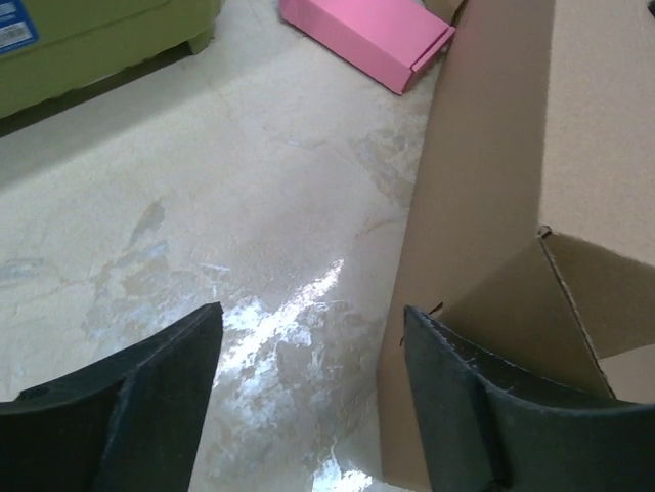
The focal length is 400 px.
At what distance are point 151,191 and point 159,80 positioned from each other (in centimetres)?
9.7

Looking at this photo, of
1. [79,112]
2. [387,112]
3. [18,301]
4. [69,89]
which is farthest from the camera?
[387,112]

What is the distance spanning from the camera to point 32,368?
0.209 metres

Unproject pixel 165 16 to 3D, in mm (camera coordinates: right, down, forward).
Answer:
(-111, -153, 260)

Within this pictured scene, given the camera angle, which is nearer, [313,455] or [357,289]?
[313,455]

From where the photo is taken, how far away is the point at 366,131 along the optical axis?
325mm

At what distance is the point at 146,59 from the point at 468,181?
0.889 feet

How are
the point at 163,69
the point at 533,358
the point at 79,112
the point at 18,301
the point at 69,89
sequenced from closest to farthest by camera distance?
the point at 533,358, the point at 18,301, the point at 69,89, the point at 79,112, the point at 163,69

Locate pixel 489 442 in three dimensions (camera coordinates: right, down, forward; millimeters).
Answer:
(28, 35, 72)

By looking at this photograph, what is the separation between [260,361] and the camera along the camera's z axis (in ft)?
0.775

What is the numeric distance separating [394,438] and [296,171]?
188 mm

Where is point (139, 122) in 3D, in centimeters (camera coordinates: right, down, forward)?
(-13.8, -9.0, 28.2)

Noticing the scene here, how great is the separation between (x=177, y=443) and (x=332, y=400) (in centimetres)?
14.3

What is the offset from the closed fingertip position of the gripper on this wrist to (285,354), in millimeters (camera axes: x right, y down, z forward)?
(-21, 39, 93)

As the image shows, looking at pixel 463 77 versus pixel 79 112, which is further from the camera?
pixel 79 112

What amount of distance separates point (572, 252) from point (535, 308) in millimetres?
15

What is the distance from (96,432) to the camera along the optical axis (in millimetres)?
69

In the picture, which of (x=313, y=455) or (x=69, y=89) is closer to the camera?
(x=313, y=455)

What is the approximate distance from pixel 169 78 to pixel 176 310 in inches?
7.16

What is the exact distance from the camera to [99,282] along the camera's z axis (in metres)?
0.234

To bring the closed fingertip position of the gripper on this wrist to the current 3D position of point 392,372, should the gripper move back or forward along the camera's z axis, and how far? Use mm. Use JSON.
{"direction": "forward", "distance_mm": 63}

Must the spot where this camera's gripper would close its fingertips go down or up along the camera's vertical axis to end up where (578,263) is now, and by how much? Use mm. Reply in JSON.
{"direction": "up", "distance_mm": 21}

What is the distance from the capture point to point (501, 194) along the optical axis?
120 millimetres

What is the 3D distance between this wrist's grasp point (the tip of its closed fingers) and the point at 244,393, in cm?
10.7

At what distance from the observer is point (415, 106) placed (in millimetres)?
348

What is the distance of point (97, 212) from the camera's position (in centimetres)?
25.0

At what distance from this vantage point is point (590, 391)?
0.085 m
